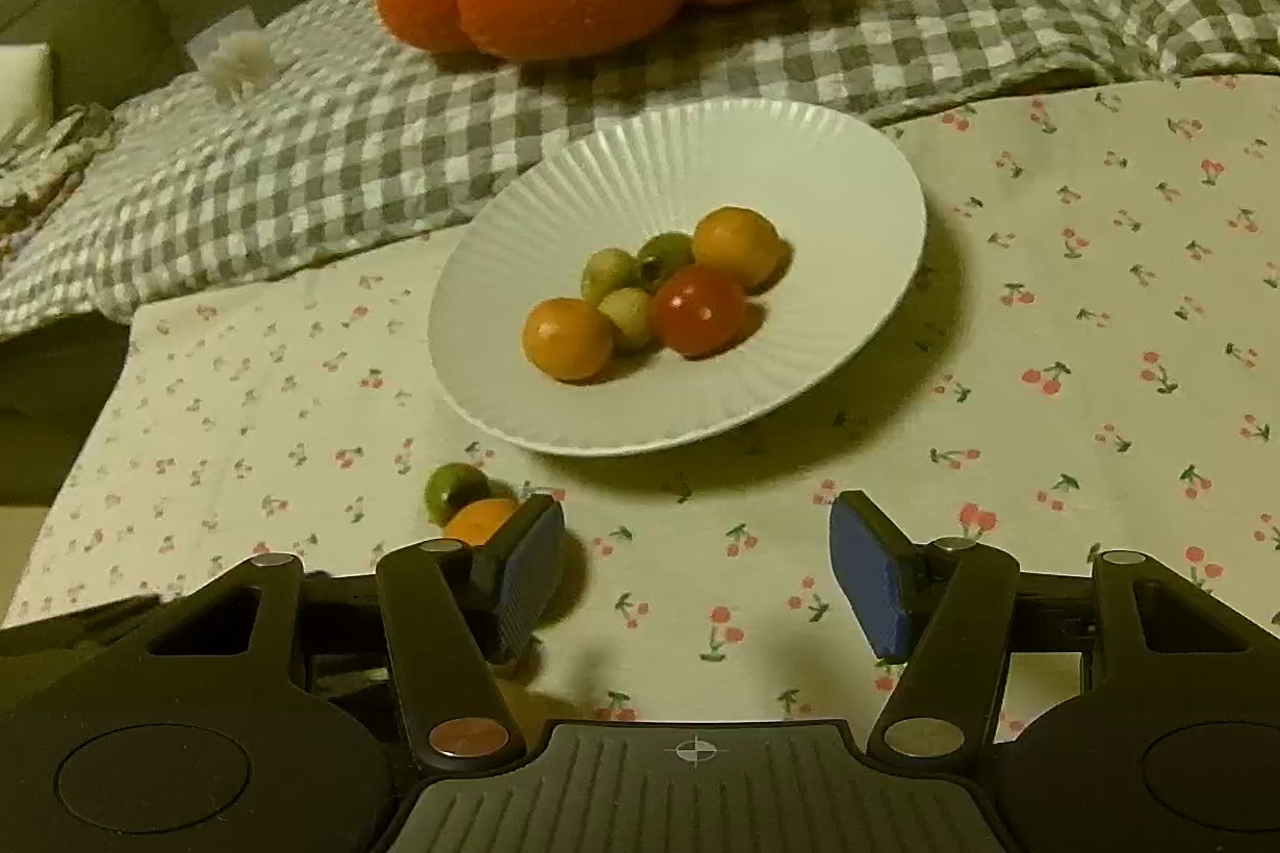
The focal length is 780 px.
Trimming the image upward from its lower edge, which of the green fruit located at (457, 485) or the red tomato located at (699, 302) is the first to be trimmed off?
the green fruit
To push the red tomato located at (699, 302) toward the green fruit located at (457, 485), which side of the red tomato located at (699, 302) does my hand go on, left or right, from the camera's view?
right
